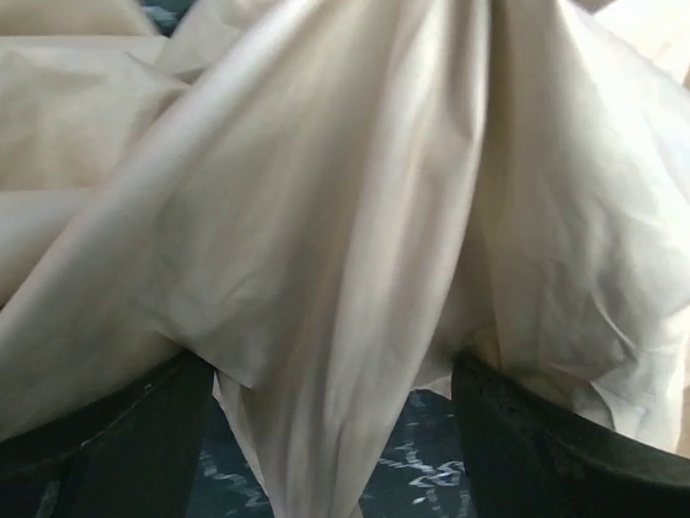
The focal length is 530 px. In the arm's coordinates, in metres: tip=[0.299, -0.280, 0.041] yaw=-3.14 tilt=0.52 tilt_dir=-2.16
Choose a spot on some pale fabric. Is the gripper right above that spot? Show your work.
Pale fabric: at (358, 183)
Where the gripper would land: (327, 356)
Offset right in the image ≈ 0.004 m
Offset up in the image ≈ 0.051 m
Image right, in the arm's axes = (cos(yaw), sin(yaw)) = (cos(-3.14), sin(-3.14)) = (-1.000, -0.002)
Image up, in the arm's axes = (-sin(yaw), cos(yaw)) = (0.002, -1.000)
Move = offset right × image right + offset up × image up = 0.004 × (-1.000, -0.002) + 0.051 × (0.002, -1.000) = (-0.004, -0.051) m
Goal = tip + move = (0.299, -0.280) + (-0.004, -0.051) = (0.295, -0.331) m
Distance to move = √((-0.004)² + (-0.051)²) = 0.051 m
Lined up (within 0.02 m)? 0.051 ≥ 0.02, so no
